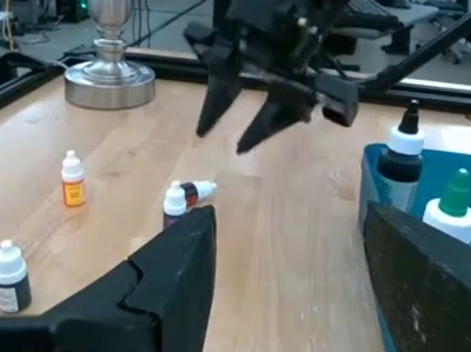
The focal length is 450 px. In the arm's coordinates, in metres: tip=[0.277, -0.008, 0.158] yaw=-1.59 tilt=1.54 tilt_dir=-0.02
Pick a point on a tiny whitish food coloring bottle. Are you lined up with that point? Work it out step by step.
Tiny whitish food coloring bottle: pixel (71, 173)
Spot straight below the gripper: below the image
Gap right in the image ≈ -0.148 m
Gap up in the image ≈ 0.250 m
Image right, in the arm's axes = (cos(yaw), sin(yaw)) = (cos(-1.59), sin(-1.59)) = (-0.019, -1.000)
Image up, in the arm's axes = (-sin(yaw), cos(yaw)) = (1.000, -0.019)
Move = gap right × image right + gap up × image up = -0.148 × (-0.019, -1.000) + 0.250 × (1.000, -0.019) = (0.253, 0.143) m
New position = tip + move = (0.277, -0.008) + (0.253, 0.143) = (0.530, 0.135) m
Distance to move = √(0.253² + 0.143²) = 0.291 m
Lined up (within 0.02 m)? 0.291 ≥ 0.02, so no
